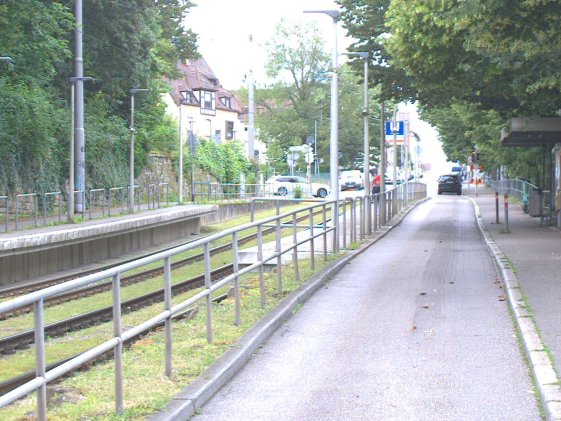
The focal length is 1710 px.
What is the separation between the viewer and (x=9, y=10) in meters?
43.0

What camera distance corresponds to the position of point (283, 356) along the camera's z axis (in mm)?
15301

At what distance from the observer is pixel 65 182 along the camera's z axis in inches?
2193

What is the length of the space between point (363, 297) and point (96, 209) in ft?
122

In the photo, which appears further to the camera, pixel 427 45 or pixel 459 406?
pixel 427 45

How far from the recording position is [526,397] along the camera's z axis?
489 inches

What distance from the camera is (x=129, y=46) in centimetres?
6106

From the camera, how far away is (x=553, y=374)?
513 inches

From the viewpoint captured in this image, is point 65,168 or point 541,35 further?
point 65,168

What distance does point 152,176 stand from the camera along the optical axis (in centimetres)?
7032

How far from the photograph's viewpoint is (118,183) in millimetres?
63731

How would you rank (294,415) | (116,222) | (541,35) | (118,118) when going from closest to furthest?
1. (294,415)
2. (541,35)
3. (116,222)
4. (118,118)

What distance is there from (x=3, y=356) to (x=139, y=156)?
46248 mm

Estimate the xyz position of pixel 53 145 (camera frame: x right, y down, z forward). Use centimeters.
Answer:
(-706, -199, 5284)

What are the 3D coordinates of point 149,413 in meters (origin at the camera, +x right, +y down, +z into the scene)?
(-0.85, 1.32, 11.12)

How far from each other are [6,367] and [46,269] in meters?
21.0

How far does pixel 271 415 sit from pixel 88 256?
35005 millimetres

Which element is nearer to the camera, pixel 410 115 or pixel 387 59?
pixel 387 59

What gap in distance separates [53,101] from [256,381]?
140 ft

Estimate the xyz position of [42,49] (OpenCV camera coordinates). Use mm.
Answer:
(-7780, -5242, 55676)

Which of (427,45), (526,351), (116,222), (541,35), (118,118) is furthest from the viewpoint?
(118,118)

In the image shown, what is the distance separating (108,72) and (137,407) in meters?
51.0

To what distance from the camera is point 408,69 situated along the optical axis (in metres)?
46.0
